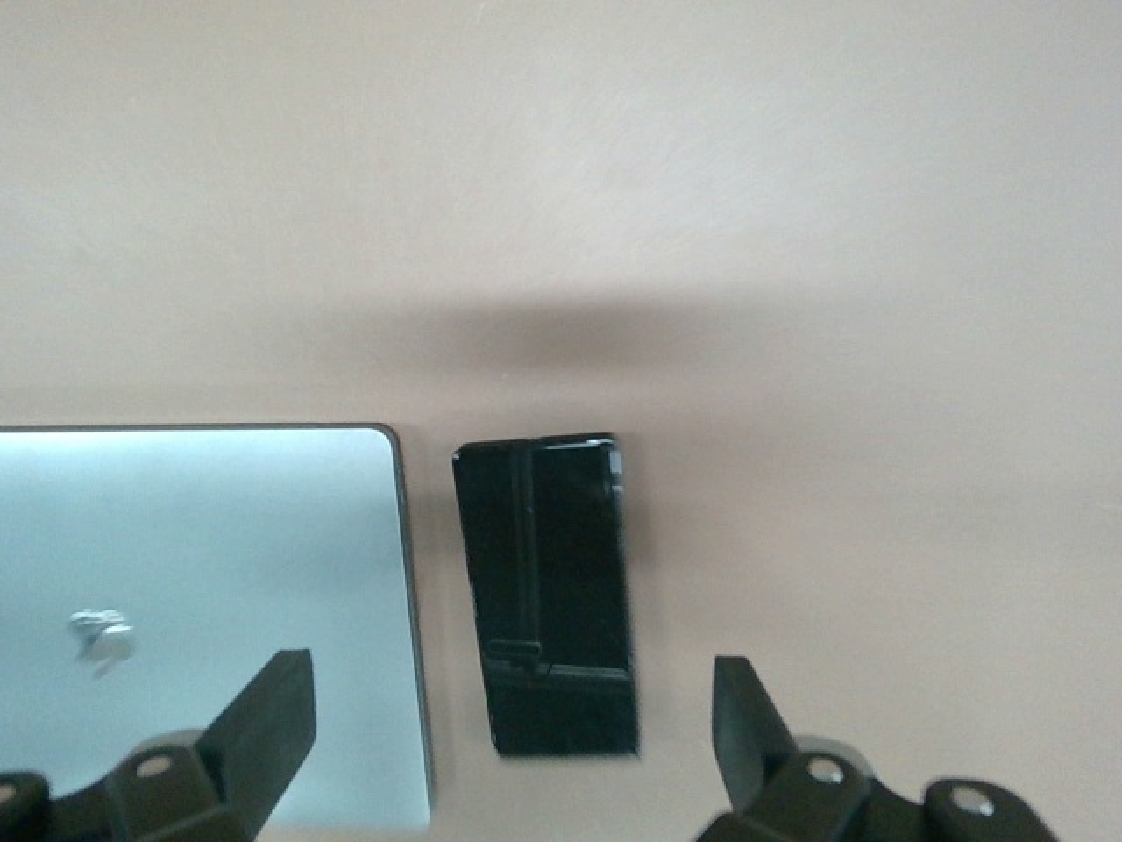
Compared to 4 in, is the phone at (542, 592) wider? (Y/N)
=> N.
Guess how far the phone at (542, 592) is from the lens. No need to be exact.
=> Approx. 12 in.
